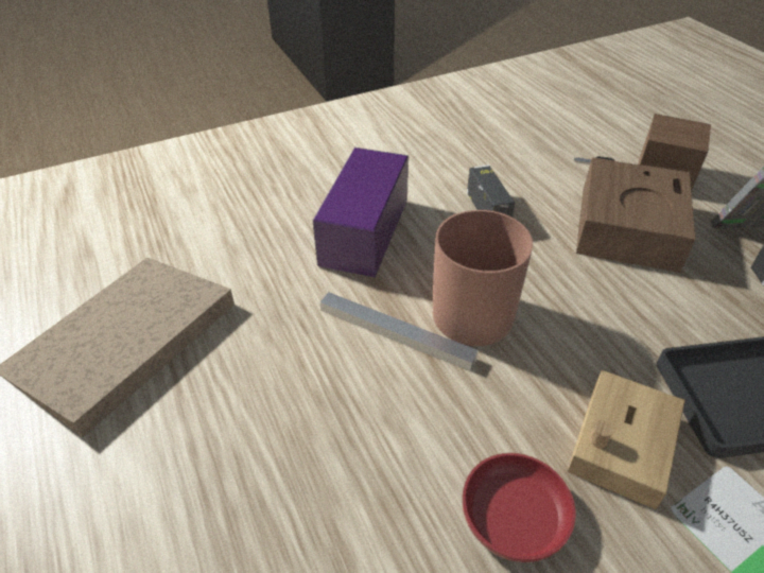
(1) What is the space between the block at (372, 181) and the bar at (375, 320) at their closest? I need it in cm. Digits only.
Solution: 3
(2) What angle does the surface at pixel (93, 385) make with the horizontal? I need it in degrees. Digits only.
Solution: 10
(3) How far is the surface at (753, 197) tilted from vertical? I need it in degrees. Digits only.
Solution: 20
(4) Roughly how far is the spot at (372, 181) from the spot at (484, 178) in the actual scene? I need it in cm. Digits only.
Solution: 11
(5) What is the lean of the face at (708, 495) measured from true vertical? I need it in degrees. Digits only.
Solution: 90
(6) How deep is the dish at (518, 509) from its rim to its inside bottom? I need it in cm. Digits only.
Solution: 1
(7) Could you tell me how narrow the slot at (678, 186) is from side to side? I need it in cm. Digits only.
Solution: 1
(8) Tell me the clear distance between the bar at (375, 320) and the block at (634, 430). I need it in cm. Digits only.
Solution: 8
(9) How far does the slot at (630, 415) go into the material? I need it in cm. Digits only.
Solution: 1
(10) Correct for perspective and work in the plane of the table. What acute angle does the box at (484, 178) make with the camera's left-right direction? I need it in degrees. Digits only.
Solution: 75
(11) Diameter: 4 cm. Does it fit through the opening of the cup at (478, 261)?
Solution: Yes.
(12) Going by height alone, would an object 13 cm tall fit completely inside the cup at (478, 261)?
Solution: No.
